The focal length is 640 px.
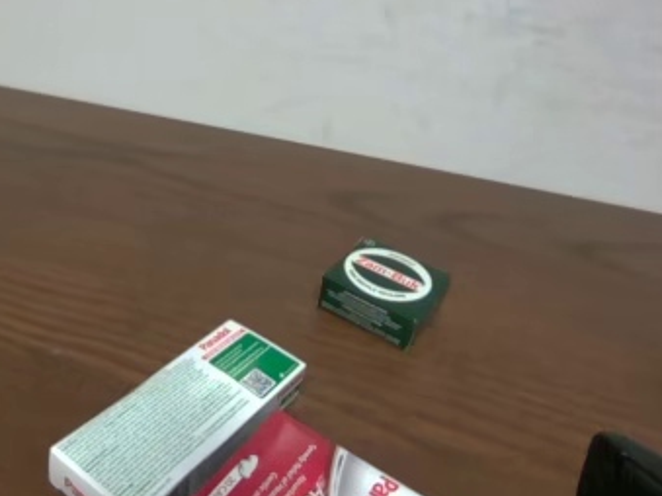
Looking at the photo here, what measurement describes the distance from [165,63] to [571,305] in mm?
414

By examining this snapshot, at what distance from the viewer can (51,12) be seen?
0.583 m

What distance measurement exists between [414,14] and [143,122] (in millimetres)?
272

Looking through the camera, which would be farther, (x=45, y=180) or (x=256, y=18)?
(x=256, y=18)

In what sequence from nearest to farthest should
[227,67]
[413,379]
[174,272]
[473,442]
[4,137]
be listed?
[473,442] → [413,379] → [174,272] → [4,137] → [227,67]

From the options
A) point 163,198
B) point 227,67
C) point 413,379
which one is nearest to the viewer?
point 413,379

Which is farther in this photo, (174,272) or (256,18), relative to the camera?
(256,18)

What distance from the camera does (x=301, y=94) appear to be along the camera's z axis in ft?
1.949

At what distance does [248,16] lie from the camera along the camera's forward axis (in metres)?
0.563

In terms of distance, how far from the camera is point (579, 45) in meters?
0.545

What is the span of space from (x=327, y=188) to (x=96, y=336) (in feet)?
0.854

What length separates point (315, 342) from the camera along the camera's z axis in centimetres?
37.8

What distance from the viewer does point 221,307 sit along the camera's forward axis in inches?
15.29

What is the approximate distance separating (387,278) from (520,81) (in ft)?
0.863

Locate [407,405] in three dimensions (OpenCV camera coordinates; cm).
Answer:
(4.0, 8.5, 34.8)

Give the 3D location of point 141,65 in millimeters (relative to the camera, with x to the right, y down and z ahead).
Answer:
(-185, -178, 599)

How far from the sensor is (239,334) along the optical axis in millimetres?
332

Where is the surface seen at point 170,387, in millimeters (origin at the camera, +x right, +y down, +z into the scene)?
(-75, 65, 290)

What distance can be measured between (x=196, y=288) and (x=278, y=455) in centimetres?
16.1

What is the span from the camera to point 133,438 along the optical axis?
0.859 feet

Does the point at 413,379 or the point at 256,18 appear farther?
the point at 256,18

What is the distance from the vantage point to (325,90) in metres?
0.589

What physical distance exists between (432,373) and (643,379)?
0.134 meters
